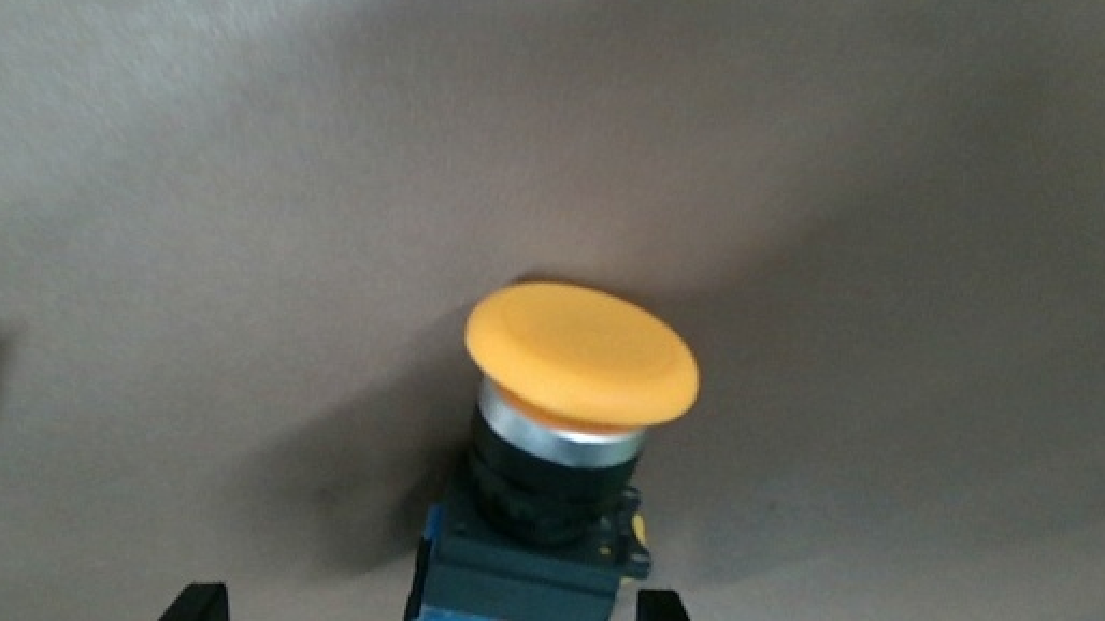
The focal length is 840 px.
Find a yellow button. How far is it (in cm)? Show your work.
Location: (572, 355)
Opposite edges: (470, 350), (695, 364)
Span in the image = sqrt((695 - 470)^2 + (364 - 350)^2) = 225 px
Physical span: about 3.7 cm
Distance = focal length * physical span / span in the image = 840 * 3.7 / 225 = 13.8 cm
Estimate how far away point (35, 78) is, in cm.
14.5
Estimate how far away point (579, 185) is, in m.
0.148
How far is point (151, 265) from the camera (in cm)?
15.7
